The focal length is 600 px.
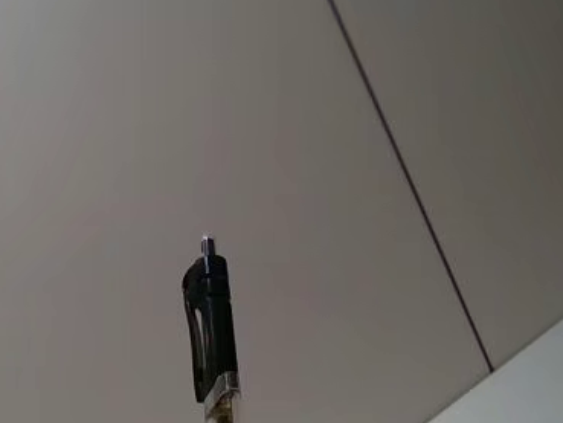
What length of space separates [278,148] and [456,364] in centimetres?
28.7

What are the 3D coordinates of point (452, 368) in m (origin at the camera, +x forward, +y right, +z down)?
(0.621, 0.171, 0.159)

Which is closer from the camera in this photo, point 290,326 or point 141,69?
point 141,69

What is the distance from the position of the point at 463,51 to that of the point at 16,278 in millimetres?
476

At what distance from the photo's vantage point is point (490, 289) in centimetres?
64.3

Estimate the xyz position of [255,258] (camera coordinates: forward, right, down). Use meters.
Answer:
(0.532, -0.024, 0.042)

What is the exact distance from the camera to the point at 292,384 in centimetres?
54.2

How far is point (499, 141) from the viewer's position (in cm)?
65.2

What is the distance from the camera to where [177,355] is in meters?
0.50

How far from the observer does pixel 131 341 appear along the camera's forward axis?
48.0 centimetres

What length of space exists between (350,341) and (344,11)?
1.002ft

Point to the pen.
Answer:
[212,344]

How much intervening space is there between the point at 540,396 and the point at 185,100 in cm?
41.9

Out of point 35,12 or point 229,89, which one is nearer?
point 35,12

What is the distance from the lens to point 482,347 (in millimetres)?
639

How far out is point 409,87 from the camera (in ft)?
1.99

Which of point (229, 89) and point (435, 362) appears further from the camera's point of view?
point (435, 362)

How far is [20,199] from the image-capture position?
0.45 metres
